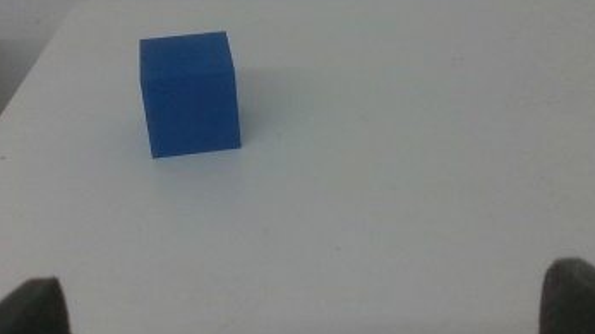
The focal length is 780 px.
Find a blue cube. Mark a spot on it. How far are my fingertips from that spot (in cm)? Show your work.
Where the fingertips would meet: at (311, 330), depth ≈ 11.9 cm
Blue cube: at (189, 76), depth ≈ 42.1 cm
Forward = object depth - fingertip depth = 42.1 - 11.9 = 30.2 cm
Right of the fingertips ≈ -5.6 cm
Down from the fingertips ≈ -6.0 cm
Straight-line distance = sqrt(forward^2 + right^2 + down^2) = sqrt(30.2^2 + (-5.6)^2 + (-6.0)^2) = 31.3 cm
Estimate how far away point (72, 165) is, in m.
0.45
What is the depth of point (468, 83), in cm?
51.2
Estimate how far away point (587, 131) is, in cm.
45.3
